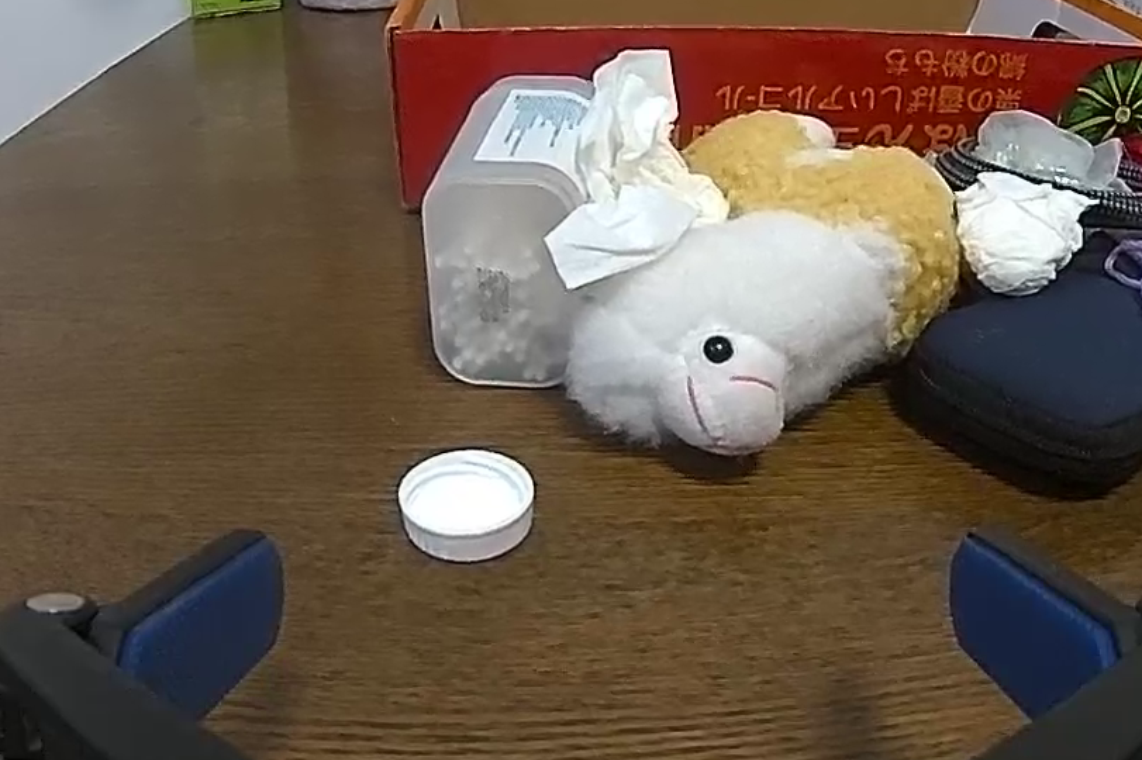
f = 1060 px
> Robot gripper fingers open to 1 centimeter: is the white cap at [466, 503] too wide to fit between them? Write 1 for yes and 0 for no.
1
> Which way across the photo must the red box at [889, 45] be dragged so that it reaches the white cap at [466, 503]? Answer right or left.
Left.
> To land on the white cap at [466, 503], should the plush sheep move up or down on screen?
Down.
> Does sliding the red box at [889, 45] across to the white cap at [466, 503] bring it closer to the camera or take it farther from the camera?
Closer.
